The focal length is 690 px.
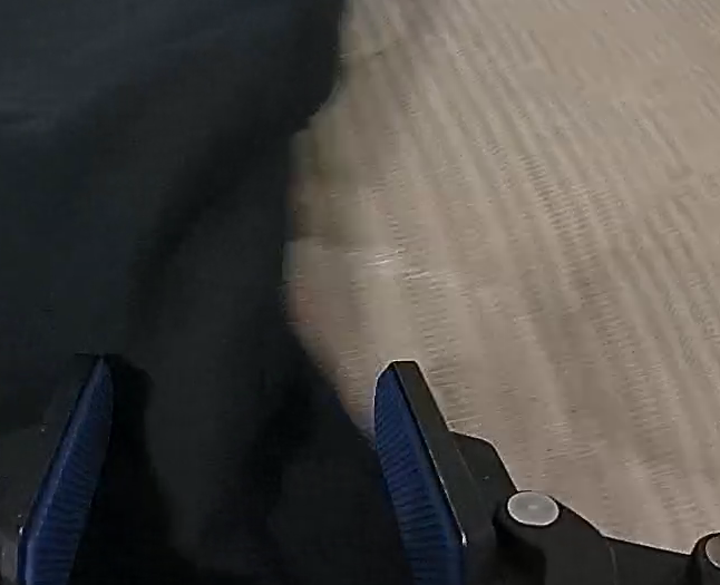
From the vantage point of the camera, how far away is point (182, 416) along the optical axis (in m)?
0.114

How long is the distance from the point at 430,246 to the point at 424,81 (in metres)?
0.069

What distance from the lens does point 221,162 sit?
0.138m

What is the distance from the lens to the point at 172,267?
0.415 ft

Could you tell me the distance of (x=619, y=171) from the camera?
20.1 centimetres

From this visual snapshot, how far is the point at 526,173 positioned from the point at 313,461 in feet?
0.375

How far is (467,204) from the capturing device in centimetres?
18.5

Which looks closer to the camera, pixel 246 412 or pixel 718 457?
pixel 246 412

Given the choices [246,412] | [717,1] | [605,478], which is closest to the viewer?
[246,412]

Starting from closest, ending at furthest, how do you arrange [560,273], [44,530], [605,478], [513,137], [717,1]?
[44,530] → [605,478] → [560,273] → [513,137] → [717,1]

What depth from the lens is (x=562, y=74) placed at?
228 millimetres

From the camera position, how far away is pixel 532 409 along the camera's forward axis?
5.94 inches

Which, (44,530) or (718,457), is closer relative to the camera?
(44,530)

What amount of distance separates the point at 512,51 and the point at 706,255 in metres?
0.101

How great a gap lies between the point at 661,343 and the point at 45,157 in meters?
0.154

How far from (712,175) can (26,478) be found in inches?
8.46

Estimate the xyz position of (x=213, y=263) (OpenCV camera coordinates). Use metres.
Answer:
(-0.028, -0.005, 0.129)

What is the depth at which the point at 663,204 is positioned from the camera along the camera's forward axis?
195mm

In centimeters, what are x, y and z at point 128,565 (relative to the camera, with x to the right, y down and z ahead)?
(-3.6, 4.6, 10.3)

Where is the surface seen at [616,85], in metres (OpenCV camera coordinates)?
(0.096, -0.071, 0.229)

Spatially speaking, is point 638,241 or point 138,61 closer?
point 138,61

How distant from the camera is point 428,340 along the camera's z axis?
158 mm

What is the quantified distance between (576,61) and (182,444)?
0.198m
